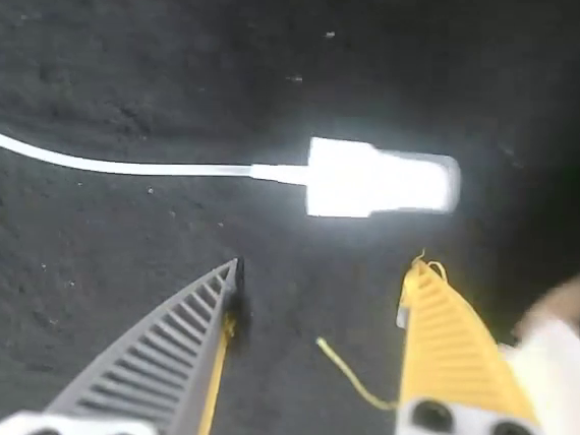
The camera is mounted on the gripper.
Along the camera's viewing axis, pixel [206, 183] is 15.9 centimetres out.
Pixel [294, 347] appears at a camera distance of 18.2 centimetres.
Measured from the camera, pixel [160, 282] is 17.4 centimetres away.
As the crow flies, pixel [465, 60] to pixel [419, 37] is 1.6 centimetres.
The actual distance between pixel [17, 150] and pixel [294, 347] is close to 12.3 centimetres.
